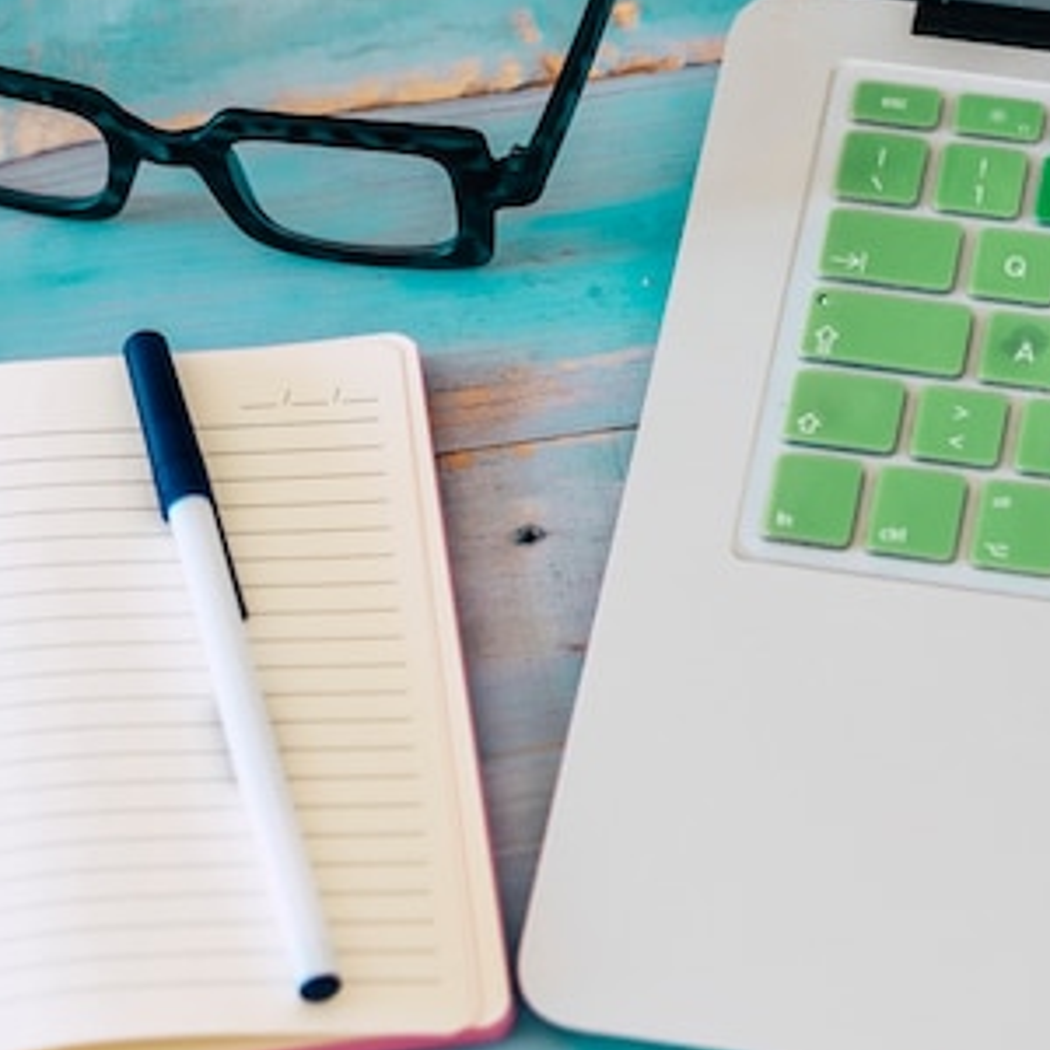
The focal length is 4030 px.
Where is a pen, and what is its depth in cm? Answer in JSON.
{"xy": [232, 652], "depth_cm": 71.8}
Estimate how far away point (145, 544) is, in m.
0.737
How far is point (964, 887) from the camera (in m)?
0.699
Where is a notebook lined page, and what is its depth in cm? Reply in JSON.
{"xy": [120, 712], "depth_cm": 71.7}
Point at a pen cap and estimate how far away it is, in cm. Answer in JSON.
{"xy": [166, 421], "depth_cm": 74.3}
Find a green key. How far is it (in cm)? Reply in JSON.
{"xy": [887, 330], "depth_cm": 75.0}
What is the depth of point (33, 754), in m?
0.711
